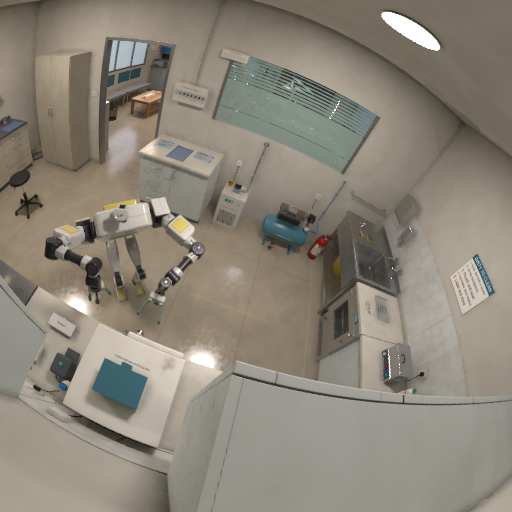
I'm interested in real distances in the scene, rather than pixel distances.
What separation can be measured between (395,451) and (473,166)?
2.81 m

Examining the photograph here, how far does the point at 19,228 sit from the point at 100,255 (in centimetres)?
140.3

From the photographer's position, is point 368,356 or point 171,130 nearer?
point 368,356

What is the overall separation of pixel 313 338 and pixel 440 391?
1.64 metres

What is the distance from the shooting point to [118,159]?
3590 mm

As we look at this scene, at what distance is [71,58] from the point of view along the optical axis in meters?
1.72

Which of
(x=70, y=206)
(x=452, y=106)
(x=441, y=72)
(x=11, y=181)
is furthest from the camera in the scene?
(x=70, y=206)

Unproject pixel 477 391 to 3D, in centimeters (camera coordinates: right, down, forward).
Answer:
(161.0, 98.5, 106.4)

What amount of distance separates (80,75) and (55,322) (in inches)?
125.76

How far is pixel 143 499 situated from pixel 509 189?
2.82 metres

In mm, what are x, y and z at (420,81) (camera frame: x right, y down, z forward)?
(1732, -1838, 1706)

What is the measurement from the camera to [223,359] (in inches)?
90.94

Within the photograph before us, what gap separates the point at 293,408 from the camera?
269 mm

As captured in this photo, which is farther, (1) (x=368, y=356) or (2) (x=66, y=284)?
(2) (x=66, y=284)

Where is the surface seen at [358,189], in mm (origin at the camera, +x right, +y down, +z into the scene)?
(1361, -883, 2986)

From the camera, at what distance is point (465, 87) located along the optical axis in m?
0.86

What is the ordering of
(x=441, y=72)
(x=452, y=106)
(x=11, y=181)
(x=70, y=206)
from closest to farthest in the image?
(x=441, y=72) < (x=452, y=106) < (x=11, y=181) < (x=70, y=206)

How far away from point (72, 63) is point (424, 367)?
5.16 metres

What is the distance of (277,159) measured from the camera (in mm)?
2931

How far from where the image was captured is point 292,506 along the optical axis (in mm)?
181

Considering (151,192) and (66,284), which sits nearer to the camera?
(66,284)

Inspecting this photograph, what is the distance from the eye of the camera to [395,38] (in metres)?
0.93

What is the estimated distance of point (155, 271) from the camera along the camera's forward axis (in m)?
2.64
